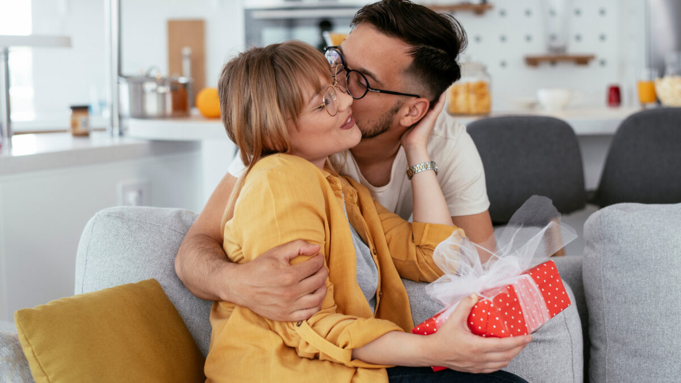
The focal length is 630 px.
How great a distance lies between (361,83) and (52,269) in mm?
1285

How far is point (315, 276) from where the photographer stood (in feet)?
3.52

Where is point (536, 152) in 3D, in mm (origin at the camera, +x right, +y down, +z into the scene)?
(709, -142, 2293)

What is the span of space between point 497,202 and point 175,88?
1.46 metres

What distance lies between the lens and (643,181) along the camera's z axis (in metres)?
2.31

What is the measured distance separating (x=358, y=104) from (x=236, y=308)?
0.61m

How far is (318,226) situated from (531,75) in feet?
13.1

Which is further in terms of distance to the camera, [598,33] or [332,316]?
[598,33]

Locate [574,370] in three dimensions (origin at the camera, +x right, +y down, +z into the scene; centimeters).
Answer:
(49, 37, 132)

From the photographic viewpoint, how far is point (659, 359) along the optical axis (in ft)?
4.38

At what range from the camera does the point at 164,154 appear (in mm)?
2705

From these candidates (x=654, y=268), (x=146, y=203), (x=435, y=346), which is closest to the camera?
(x=435, y=346)

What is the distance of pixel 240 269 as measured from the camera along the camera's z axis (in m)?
1.11

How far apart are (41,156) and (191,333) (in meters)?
1.11

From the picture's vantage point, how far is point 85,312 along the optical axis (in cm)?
108

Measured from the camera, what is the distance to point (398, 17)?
5.11 feet

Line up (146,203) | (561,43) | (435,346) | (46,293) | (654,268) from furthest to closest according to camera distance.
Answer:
(561,43) > (146,203) > (46,293) > (654,268) > (435,346)

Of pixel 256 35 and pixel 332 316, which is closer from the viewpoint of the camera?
pixel 332 316

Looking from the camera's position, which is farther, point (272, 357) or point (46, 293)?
point (46, 293)

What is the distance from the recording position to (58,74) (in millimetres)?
5461

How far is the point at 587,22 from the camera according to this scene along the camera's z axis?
4633 millimetres

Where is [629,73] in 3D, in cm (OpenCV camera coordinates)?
(211, -86, 463)

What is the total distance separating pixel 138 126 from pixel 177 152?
0.79 ft
